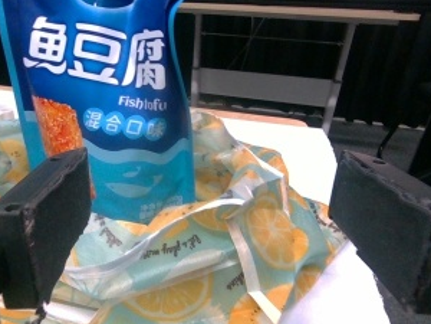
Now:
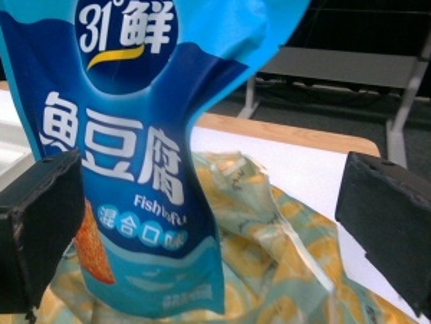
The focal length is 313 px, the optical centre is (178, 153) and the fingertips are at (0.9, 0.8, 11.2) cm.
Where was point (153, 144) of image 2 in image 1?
[136, 48]
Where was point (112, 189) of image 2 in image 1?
[99, 92]
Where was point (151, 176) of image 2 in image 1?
[134, 77]
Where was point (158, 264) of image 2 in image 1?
[139, 159]
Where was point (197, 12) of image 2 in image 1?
out of view
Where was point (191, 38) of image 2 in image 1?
out of view
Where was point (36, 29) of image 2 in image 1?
out of view
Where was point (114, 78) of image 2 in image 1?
out of view
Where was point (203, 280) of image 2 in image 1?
[176, 188]
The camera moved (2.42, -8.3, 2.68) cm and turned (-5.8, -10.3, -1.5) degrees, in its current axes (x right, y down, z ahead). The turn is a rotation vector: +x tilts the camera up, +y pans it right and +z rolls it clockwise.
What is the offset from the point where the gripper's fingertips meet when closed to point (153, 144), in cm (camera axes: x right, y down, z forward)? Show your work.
Same point in image 1: (136, 48)
Lens distortion: small
Without the rotation = (136, 48) rotated by (5.8, 10.3, 1.5) degrees = (195, 12)
Parallax in y = 12 - 144 = -132 px
Pixels from centre = 12 - 153 = -141 px
Depth = (focal length * move down - pixels from centre * move ahead) / parallax = (313 * (-8.3) - (-141) * 2.68) / (-132) = (-2597.9 - (-377.88)) / (-132) = -2220.02 / (-132) = 16.8 cm
Right of the camera = (x - centre x) * depth / focal length = (153 - 178) * 16.8 / 313 = -1.3 cm
Down from the camera = (y - centre y) * depth / focal length = (144 - 153) * 16.8 / 313 = -0.5 cm
From the fingertips = (right, down, depth) - fingertips = (-1.3, -0.5, 16.8) - (0.9, 0.8, 11.2) = (-2.2, -1.3, 5.6) cm
Between the fingers? no
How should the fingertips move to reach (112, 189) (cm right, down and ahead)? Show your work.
Same point in image 1: (99, 92)
Lens distortion: small
Without the rotation = (99, 92) rotated by (5.8, 10.3, 1.5) degrees = (158, 59)
Parallax in y = 59 - 189 = -130 px
Pixels from centre = 59 - 153 = -94 px
Depth = (focal length * move down - pixels from centre * move ahead) / parallax = (313 * (-8.3) - (-94) * 2.68) / (-130) = (-2597.9 - (-251.92)) / (-130) = -2345.98 / (-130) = 18.0 cm
Right of the camera = (x - centre x) * depth / focal length = (112 - 178) * 18.0 / 313 = -3.8 cm
Down from the camera = (y - centre y) * depth / focal length = (189 - 153) * 18.0 / 313 = 2.1 cm
From the fingertips = (right, down, depth) - fingertips = (-3.8, 2.1, 18.0) - (0.9, 0.8, 11.2) = (-4.7, 1.3, 6.8) cm
Between the fingers? no
